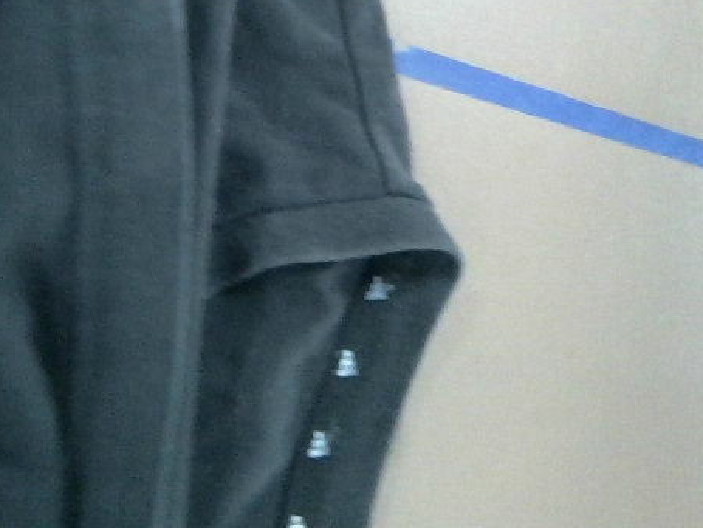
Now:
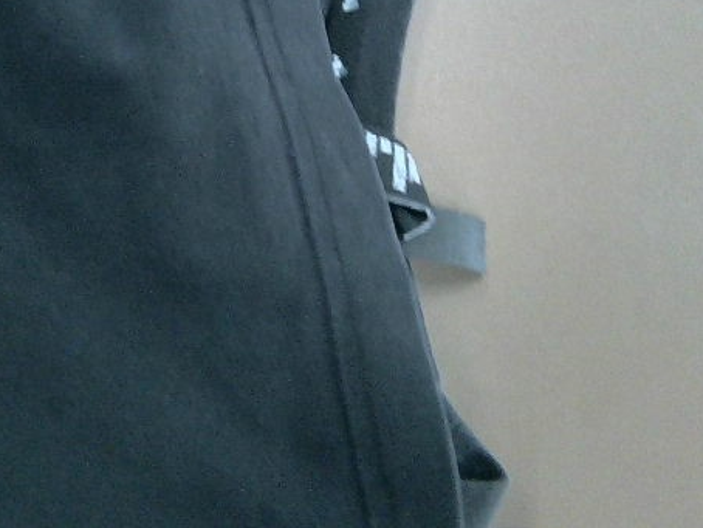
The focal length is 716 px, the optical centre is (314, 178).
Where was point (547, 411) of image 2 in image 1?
out of view
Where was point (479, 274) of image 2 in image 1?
out of view
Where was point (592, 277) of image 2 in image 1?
out of view
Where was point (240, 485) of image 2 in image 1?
out of view
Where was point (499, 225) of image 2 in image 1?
out of view
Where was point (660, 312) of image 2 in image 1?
out of view
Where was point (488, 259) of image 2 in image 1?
out of view
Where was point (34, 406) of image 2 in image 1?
out of view
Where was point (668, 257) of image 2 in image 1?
out of view
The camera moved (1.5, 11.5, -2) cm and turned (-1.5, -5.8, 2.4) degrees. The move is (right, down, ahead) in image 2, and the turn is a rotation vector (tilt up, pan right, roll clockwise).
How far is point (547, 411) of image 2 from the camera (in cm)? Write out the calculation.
Same point in image 1: out of view, so can't triangulate
Estimated depth ~ 21.0 cm
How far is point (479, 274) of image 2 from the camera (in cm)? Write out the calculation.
Same point in image 1: out of view, so can't triangulate
Estimated depth ~ 21.0 cm
